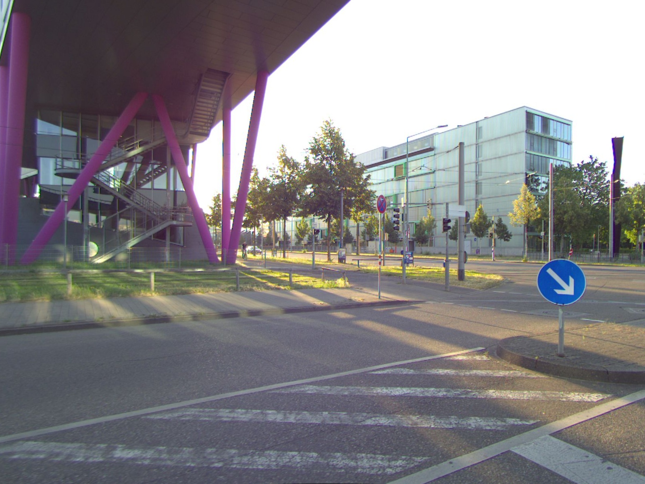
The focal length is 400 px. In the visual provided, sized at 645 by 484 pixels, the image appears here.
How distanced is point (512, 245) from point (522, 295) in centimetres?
6596

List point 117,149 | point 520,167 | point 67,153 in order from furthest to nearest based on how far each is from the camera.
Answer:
point 520,167, point 67,153, point 117,149

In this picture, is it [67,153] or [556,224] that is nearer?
[67,153]

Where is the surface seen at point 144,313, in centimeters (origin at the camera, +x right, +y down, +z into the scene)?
(-399, 153, 895)

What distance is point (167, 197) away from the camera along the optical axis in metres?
31.6

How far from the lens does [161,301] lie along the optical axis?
1047 centimetres

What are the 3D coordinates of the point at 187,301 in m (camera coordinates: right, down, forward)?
(-3.61, 1.51, 10.65)

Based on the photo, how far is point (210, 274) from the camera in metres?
19.6

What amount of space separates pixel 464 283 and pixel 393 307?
25.4 ft

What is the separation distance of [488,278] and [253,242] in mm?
42469

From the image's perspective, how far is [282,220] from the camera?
48.3 metres

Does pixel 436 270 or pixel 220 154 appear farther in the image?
pixel 220 154

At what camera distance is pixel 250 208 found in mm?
54294

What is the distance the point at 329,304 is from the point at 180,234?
2731 centimetres

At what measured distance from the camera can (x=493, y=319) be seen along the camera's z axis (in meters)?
8.69

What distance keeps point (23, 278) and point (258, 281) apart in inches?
380

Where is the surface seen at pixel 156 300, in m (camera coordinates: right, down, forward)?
(-4.38, 1.48, 10.53)

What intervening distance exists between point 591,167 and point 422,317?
232 feet

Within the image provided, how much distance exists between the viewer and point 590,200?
2510 inches

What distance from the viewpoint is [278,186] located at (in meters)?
46.1

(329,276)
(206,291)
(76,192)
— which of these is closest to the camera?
(206,291)

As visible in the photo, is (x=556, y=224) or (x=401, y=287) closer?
(x=401, y=287)

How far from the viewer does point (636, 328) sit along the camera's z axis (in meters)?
6.90
